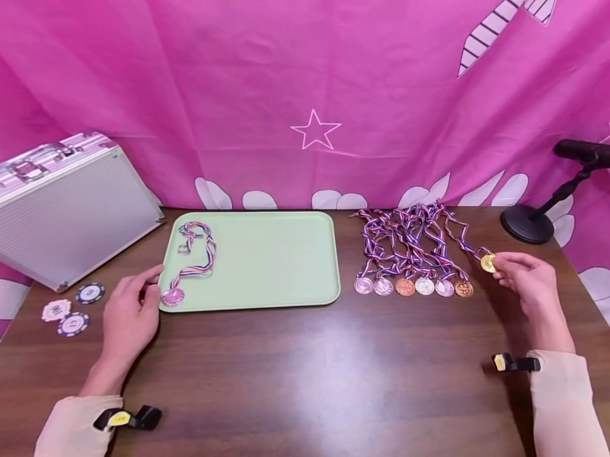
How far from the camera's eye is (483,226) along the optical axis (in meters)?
0.684

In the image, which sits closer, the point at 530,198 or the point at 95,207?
the point at 95,207

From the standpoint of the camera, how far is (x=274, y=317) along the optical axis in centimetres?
52.6

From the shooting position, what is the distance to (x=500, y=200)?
0.684 m

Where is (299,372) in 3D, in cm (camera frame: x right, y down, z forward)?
(-0.7, 23.8, 46.6)

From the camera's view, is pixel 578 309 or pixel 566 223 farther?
pixel 566 223

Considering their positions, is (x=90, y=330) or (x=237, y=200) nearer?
(x=90, y=330)

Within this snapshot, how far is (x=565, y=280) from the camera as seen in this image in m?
0.576

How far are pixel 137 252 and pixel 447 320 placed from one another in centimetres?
58.5

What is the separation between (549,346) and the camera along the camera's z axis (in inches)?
16.04

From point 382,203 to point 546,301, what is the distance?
0.354 metres

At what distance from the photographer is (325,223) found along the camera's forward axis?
24.94 inches

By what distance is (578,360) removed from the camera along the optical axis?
0.387m

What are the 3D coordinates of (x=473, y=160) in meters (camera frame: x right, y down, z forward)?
(0.333, -0.151, 0.581)

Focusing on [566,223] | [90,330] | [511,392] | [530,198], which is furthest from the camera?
[530,198]

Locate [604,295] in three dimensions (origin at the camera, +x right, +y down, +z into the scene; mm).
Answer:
(565, 140, 527)

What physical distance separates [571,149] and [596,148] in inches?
2.60

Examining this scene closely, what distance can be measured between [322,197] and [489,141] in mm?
334

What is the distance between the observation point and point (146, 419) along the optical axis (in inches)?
16.45

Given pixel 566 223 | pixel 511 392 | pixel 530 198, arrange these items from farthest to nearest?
pixel 530 198
pixel 566 223
pixel 511 392

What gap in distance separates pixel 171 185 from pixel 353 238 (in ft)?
1.187

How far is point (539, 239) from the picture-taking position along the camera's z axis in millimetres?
628

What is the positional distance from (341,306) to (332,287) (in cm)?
3.9
